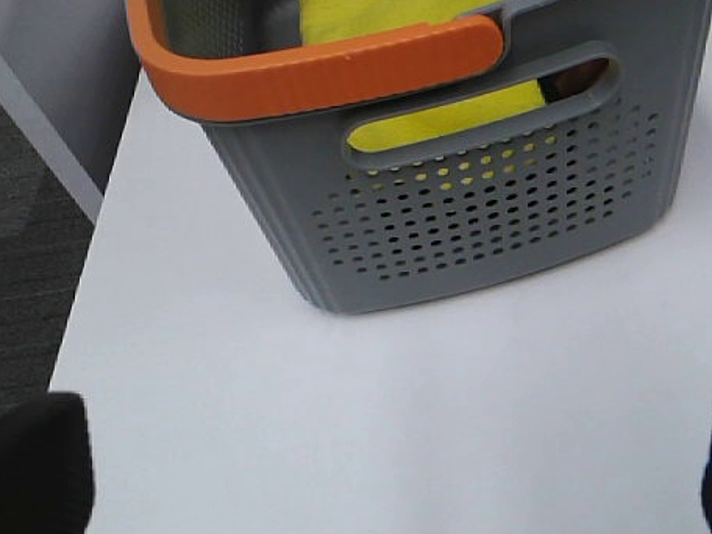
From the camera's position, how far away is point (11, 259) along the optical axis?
1674 mm

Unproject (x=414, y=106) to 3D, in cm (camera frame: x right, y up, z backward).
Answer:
(2.3, 6.2, -29.8)

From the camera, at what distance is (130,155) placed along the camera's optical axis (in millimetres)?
576

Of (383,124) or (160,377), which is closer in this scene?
(383,124)

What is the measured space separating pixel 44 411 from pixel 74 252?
1.621 m

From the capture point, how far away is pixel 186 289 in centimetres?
48.4

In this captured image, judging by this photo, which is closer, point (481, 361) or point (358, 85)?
point (358, 85)

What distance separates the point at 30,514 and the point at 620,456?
0.300 metres

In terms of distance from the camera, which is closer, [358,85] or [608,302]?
[358,85]

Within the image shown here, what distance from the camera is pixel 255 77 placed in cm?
27.8

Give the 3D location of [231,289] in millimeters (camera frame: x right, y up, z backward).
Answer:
(-75, -14, -474)

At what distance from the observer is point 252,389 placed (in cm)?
42.8

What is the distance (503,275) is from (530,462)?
0.100 m

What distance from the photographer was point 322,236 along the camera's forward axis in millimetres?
365

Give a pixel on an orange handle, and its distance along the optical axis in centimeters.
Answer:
(314, 67), 27.6 centimeters

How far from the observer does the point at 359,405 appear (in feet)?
1.325

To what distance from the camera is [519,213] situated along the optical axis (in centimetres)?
37.0

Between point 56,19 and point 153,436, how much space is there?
35.6 centimetres
